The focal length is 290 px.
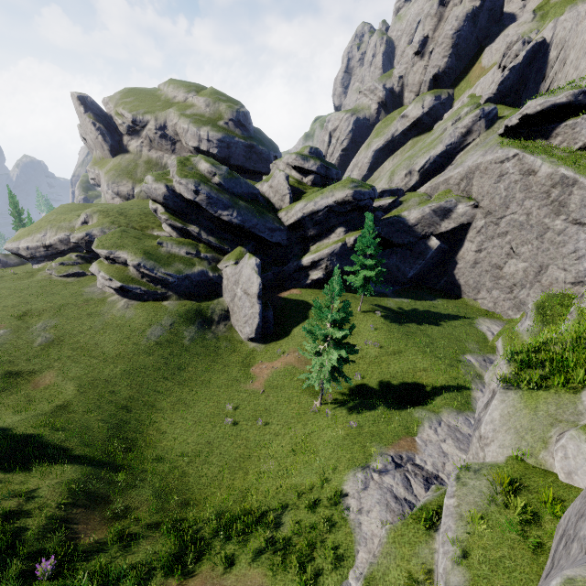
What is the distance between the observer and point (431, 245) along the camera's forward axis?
38.7m

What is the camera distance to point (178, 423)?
22406 mm

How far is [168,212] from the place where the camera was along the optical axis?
3706 centimetres

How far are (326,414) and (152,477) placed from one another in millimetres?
11440

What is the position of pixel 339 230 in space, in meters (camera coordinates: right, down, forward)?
(5.62, -7.62, 35.59)

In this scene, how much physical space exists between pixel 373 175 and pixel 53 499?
220 ft

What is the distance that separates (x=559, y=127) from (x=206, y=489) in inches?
1836

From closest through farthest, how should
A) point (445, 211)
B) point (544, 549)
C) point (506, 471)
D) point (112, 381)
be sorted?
point (544, 549) → point (506, 471) → point (112, 381) → point (445, 211)

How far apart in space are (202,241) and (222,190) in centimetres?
677

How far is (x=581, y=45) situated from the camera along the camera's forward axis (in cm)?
4356

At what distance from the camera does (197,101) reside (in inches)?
2287

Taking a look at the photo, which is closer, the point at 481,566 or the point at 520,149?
the point at 481,566

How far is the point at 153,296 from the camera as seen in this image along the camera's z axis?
3291 cm

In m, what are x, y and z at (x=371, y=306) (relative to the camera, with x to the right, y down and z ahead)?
(8.90, 1.51, 33.31)

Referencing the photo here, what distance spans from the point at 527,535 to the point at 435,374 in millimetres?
16574

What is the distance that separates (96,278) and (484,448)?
42845mm

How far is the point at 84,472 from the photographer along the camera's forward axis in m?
16.5

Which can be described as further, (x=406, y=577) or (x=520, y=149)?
(x=520, y=149)

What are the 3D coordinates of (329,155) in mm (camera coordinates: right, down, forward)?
(8779, -33451, 71125)

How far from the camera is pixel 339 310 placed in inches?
760

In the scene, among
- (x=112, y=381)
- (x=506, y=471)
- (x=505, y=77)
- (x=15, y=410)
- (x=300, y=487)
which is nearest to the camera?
(x=506, y=471)

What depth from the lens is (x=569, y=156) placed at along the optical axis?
29422 millimetres

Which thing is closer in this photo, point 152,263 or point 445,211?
point 152,263
